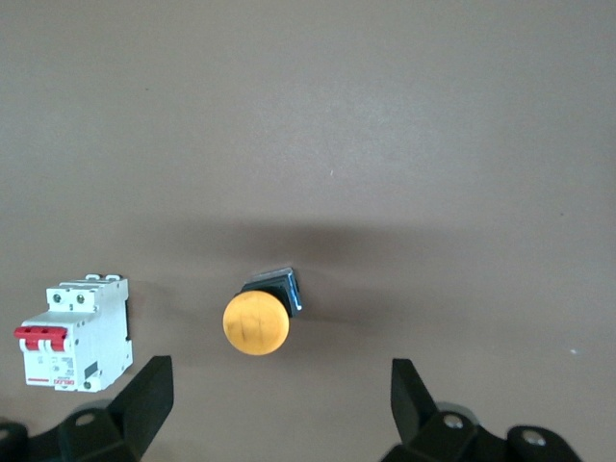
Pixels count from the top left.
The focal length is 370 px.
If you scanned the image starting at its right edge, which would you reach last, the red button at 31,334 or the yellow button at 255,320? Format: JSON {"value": "the red button"}
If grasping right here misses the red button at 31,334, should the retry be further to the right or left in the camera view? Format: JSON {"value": "left"}
